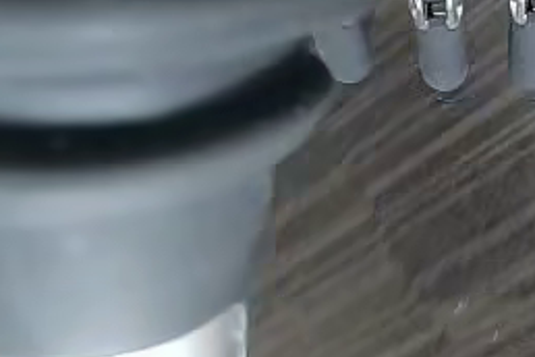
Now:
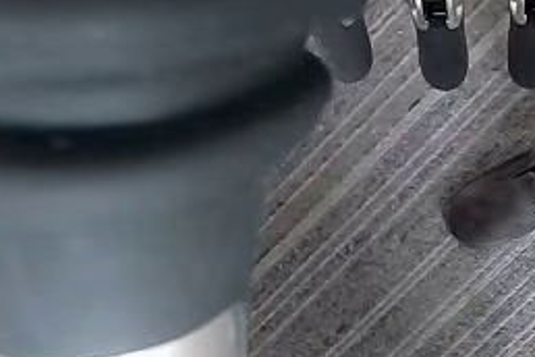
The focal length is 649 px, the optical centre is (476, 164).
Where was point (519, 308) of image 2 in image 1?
out of view
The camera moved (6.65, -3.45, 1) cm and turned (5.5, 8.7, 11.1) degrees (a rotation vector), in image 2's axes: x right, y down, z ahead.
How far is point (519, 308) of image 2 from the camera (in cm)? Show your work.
Same point in image 1: out of view, so can't triangulate
Estimated depth ≈ 63.6 cm
